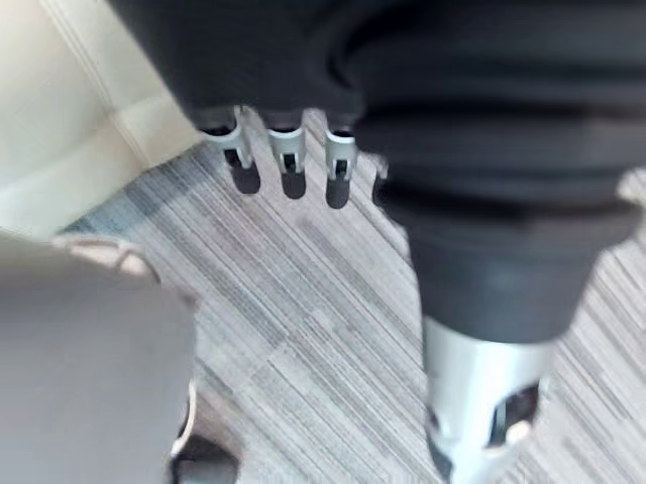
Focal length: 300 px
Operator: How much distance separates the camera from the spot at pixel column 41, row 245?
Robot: about 15.4 centimeters
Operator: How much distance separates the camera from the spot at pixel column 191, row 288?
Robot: about 52.5 centimeters
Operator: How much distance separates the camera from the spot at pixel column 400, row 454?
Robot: about 58.3 centimeters
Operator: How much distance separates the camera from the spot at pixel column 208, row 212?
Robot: about 55.3 centimeters
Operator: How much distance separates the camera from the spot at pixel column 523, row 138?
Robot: about 7.7 centimeters
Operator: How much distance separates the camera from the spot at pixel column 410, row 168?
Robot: about 9.7 centimeters
